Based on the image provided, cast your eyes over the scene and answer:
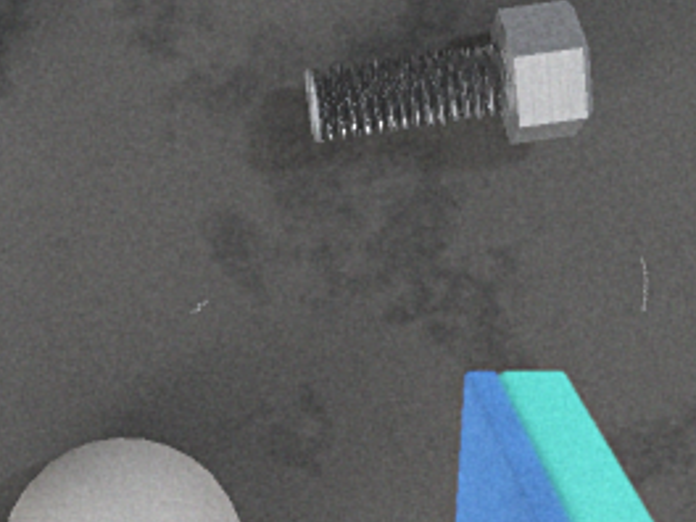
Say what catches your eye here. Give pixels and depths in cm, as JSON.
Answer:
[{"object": "bolt", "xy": [452, 83], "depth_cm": 24.3}]

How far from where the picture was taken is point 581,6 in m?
0.256

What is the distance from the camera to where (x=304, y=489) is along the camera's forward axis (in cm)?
28.1

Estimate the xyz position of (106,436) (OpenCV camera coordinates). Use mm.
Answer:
(-42, 30, 274)

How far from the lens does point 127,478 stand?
0.247m

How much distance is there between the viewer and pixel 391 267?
10.56 inches

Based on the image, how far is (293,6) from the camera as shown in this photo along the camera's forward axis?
25.1 cm

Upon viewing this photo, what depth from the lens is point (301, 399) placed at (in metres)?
0.275

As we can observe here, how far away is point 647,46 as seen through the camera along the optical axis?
0.851ft

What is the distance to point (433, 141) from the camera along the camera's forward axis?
0.857 ft
